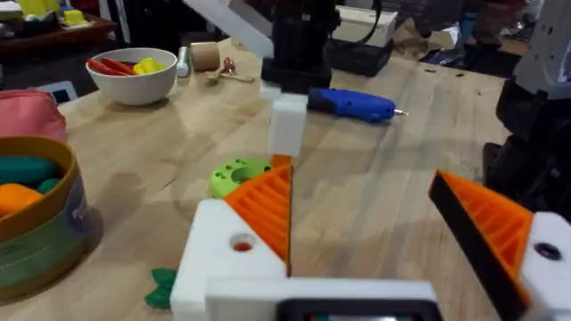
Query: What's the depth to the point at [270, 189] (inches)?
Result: Approximately 7.1 inches
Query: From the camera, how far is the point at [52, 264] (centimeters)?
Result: Approximately 29.3 centimeters
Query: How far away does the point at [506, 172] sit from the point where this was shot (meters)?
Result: Approximately 0.428 meters
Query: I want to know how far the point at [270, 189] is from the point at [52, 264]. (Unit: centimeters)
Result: Approximately 24.3 centimeters
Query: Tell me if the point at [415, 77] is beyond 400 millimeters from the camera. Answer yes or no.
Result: Yes
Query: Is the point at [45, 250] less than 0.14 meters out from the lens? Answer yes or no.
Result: No
